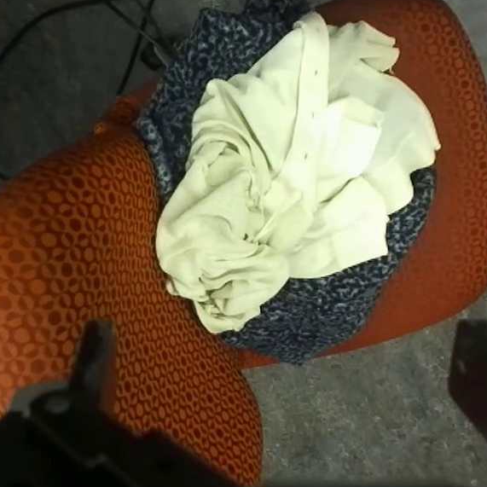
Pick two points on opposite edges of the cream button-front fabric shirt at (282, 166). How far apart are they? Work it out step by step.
Actual size ≈ 27.2 cm
Edge pixels: (236, 76), (336, 271)
Apparent size = √((336 - 236)² + (271 - 76)²) = 219 px
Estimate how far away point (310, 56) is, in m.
0.694
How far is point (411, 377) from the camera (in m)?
1.558
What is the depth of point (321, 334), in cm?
89.8
